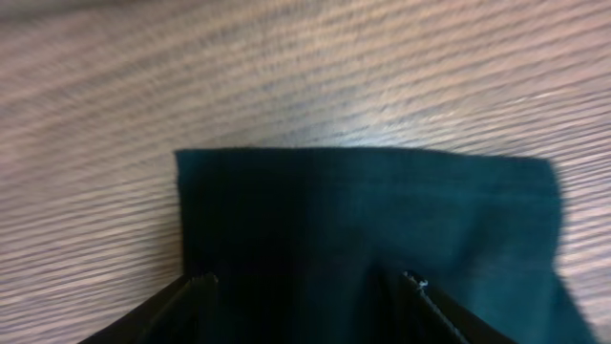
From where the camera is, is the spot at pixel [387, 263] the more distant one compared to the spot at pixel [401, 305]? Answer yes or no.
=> yes
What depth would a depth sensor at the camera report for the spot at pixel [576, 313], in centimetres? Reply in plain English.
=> It's about 12.8 centimeters away.
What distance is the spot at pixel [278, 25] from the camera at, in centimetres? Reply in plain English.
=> Approximately 14.7 centimeters.
